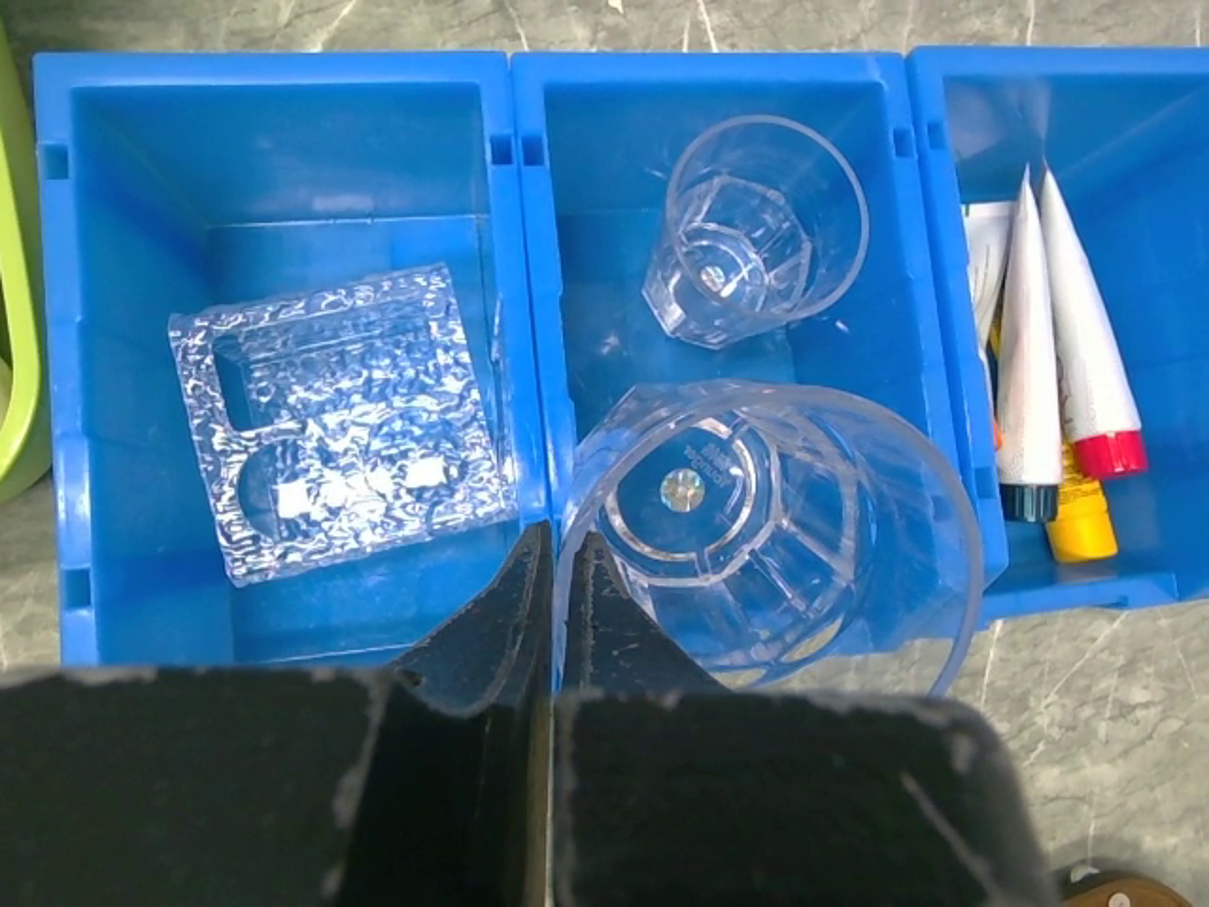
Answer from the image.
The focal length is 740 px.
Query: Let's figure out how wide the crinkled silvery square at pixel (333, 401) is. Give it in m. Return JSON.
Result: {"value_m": 0.100}
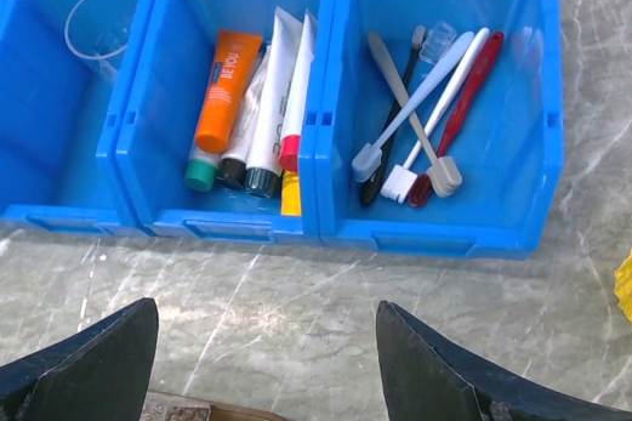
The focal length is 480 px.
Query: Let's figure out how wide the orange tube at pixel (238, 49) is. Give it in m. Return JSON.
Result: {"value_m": 0.031}
